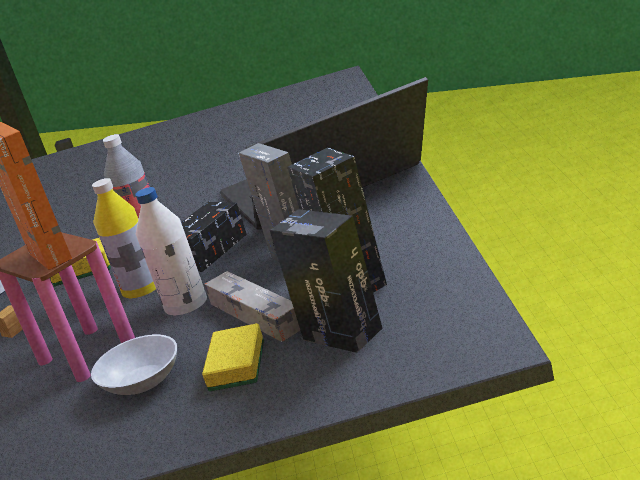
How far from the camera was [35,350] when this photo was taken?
1.457 meters

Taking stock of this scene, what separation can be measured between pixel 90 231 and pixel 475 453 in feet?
3.253

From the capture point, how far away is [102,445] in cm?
123.9

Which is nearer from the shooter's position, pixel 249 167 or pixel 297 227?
pixel 297 227

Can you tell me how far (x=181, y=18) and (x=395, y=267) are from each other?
3617 millimetres

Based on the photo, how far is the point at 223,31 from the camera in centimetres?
474.6

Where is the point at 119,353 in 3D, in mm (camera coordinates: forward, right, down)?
(1385, -285, 161)

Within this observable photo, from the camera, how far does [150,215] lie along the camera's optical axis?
56.83 inches

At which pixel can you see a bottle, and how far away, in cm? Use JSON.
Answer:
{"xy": [168, 256], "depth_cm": 145.7}

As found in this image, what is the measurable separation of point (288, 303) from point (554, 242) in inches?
69.76

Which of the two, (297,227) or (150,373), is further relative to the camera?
(150,373)

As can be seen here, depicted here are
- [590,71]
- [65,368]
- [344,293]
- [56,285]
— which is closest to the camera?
[344,293]

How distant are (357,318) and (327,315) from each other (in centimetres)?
4.0

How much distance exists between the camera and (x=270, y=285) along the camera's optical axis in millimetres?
1511

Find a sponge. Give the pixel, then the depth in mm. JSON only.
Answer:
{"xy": [233, 357], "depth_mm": 1291}

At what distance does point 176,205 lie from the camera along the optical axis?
1.912 metres

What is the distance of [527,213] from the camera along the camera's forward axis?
317.7 centimetres

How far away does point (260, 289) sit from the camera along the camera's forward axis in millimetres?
1424

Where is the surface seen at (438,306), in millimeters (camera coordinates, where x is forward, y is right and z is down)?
(1332, 162, 91)
